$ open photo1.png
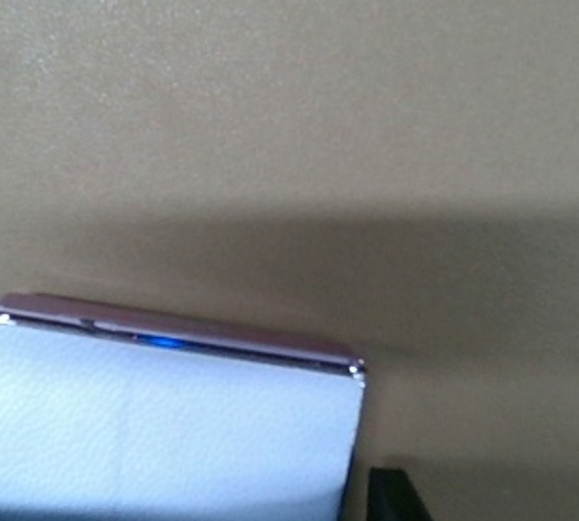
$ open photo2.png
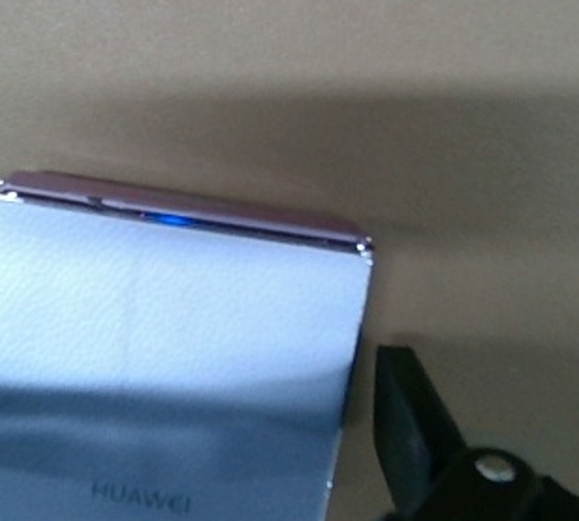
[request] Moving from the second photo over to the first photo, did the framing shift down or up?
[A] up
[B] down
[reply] [A] up
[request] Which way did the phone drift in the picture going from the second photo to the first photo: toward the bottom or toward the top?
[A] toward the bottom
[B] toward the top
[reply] [A] toward the bottom
